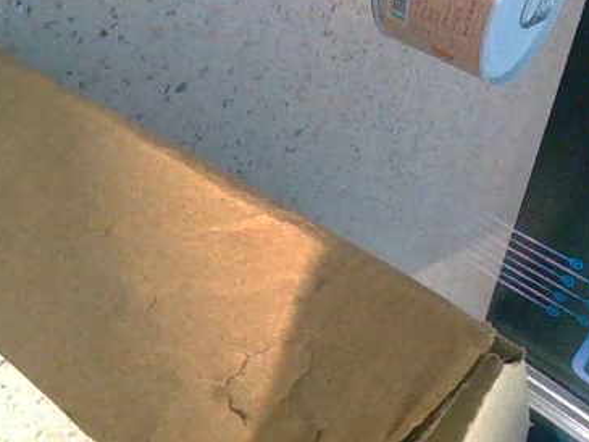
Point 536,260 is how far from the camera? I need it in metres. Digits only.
0.784

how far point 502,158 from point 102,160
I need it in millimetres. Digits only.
516

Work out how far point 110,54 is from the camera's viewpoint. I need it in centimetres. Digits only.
20.9

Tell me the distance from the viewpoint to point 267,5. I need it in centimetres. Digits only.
25.2

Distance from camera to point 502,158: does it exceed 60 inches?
No.

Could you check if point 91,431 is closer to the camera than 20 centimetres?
Yes.

